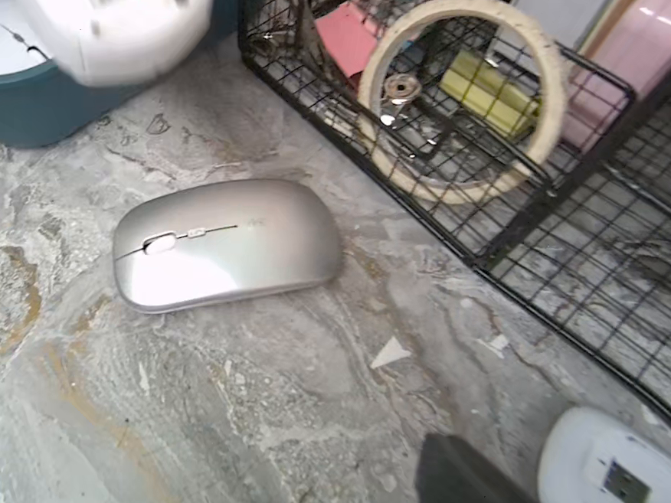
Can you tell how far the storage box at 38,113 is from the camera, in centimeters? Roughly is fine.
That's 24 cm.
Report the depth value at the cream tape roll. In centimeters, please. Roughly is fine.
Its depth is about 26 cm.
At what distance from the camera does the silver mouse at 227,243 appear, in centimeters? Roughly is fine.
Maybe 24 cm.
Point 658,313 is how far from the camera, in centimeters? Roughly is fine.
About 30 cm.
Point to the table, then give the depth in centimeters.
38,432, 21 cm
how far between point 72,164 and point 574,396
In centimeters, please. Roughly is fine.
About 27 cm apart.
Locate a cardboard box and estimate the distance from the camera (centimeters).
I can't see the cardboard box here.
